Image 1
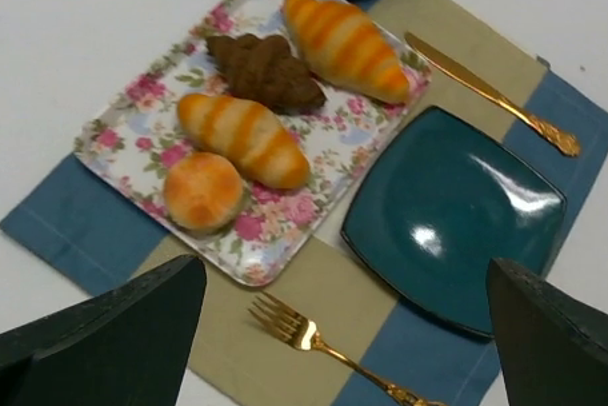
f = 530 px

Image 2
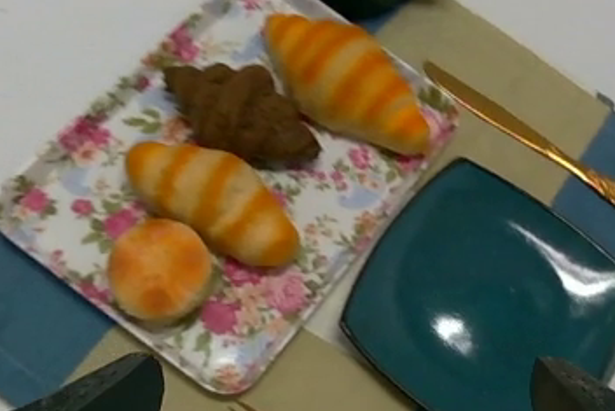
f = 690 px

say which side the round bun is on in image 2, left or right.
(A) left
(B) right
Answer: A
